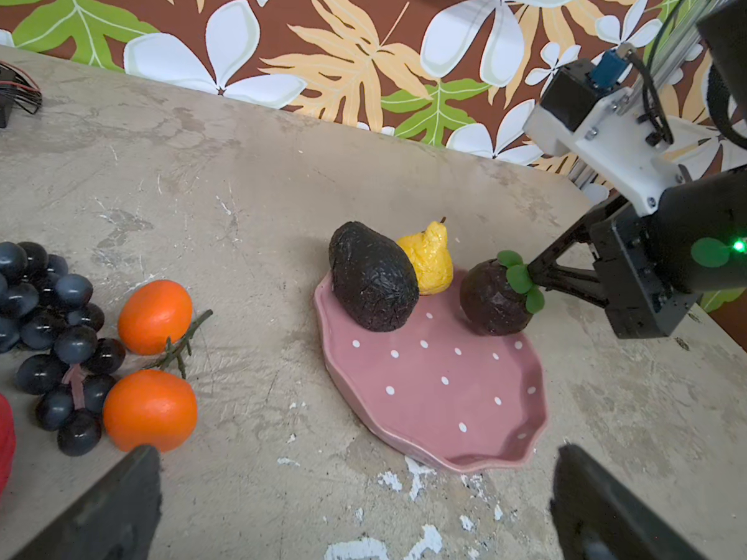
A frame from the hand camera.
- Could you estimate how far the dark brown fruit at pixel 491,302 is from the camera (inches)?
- About 13.3 in from the camera.
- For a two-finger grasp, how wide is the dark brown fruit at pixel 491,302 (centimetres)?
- About 4.2 cm, judging by the image.
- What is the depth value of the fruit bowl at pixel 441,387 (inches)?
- I'd say 12.2 in.
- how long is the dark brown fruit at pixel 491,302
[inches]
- Maybe 2.4 in.
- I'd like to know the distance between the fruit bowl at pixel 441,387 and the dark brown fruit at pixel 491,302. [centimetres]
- That's roughly 7.6 cm.
